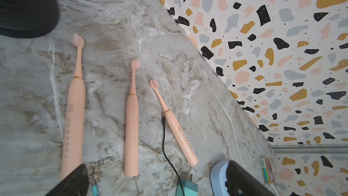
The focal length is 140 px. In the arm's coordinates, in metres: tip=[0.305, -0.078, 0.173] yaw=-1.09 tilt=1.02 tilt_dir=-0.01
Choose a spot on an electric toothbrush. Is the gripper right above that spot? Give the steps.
Electric toothbrush: pixel (177, 134)
Going straight down, the gripper lands at: (91, 159)
Gap right in the picture ≈ 0.174 m
Gap up in the picture ≈ 0.044 m
Picture right, in the arm's axes = (cos(yaw), sin(yaw)) = (cos(-1.09), sin(-1.09)) = (0.462, -0.887)
Picture up, in the arm's axes = (-sin(yaw), cos(yaw)) = (0.887, 0.462)
Move = gap right * picture right + gap up * picture up = 0.174 * (0.462, -0.887) + 0.044 * (0.887, 0.462) = (0.119, -0.134) m
New position = tip + move = (0.305, -0.078) + (0.119, -0.134) = (0.424, -0.212) m
Distance to move = sqrt(0.119^2 + (-0.134)^2) = 0.179 m
Lined up (within 0.02 m)? 0.179 >= 0.02, so no
